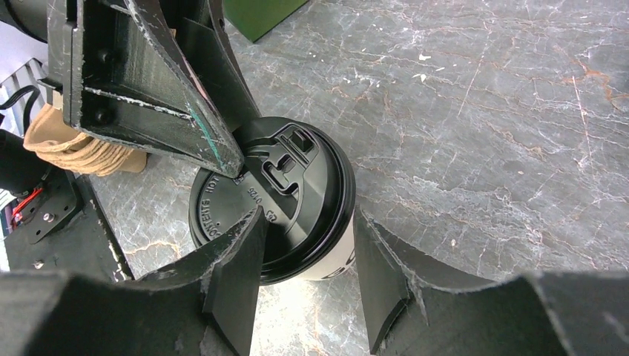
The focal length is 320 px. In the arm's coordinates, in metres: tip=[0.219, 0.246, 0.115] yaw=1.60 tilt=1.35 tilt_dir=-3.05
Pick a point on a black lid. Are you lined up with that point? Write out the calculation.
Black lid: at (295, 178)
Going straight down, the gripper lands at: (309, 215)
Gap right in the picture ≈ -0.006 m
Gap up in the picture ≈ 0.018 m
Picture right, in the arm's axes = (cos(yaw), sin(yaw)) = (cos(1.60), sin(1.60)) = (-0.029, 1.000)
Picture up, in the arm's axes = (-sin(yaw), cos(yaw)) = (-1.000, -0.029)
Move = gap right · picture right + gap up · picture up = -0.006 · (-0.029, 1.000) + 0.018 · (-1.000, -0.029) = (-0.018, -0.007) m
Goal = tip + move = (0.219, 0.246) + (-0.018, -0.007) = (0.201, 0.239) m
Length of the move = √((-0.018)² + (-0.007)²) = 0.019 m
Lined up (within 0.02 m)? 0.019 < 0.02, so yes
